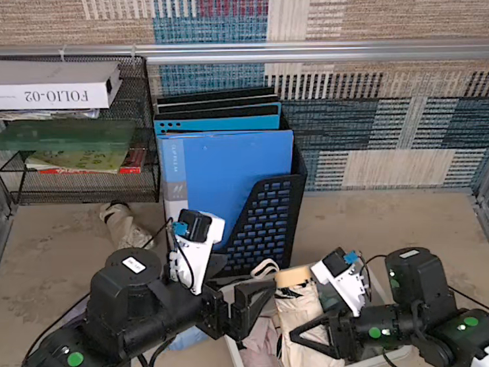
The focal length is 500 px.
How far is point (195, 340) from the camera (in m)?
0.961
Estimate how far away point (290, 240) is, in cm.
101.9
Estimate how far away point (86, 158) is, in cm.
102.7
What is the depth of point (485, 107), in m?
1.093
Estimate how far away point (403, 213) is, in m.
1.212
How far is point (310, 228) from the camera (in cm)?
119.1
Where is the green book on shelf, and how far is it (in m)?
(28, 136), 0.994 m
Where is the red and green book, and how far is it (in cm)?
(131, 162), 103.9 cm
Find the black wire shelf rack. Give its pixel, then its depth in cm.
(110, 154), 104.0 cm
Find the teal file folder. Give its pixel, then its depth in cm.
(265, 116), 96.3 cm
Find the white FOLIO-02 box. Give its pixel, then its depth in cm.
(82, 86), 80.5 cm
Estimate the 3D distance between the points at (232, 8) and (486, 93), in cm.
57.8
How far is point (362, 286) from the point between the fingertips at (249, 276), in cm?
16.1
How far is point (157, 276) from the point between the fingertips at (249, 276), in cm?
19.8
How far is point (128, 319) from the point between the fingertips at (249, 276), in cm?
20.6
